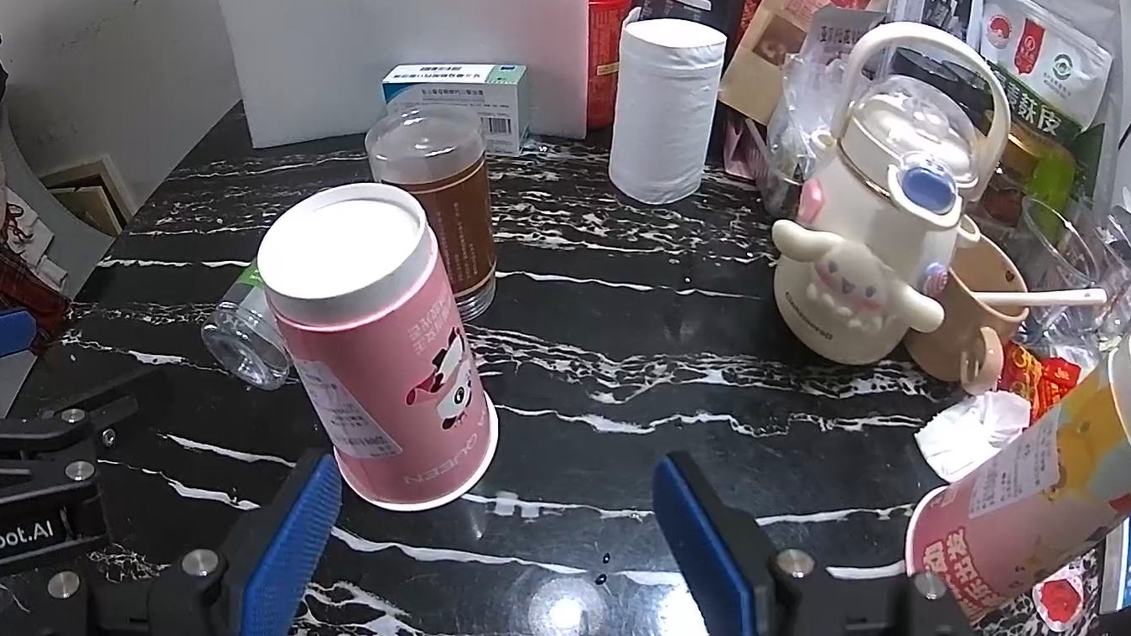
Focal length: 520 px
How wide is the pink cup at [378, 342] where the fingers would close on it? A rough figure will do. Don't use digits.
Six centimetres
What's nearer the camera in this picture, the pink cup at [378, 342] or the marble table at [583, 628]?
The pink cup
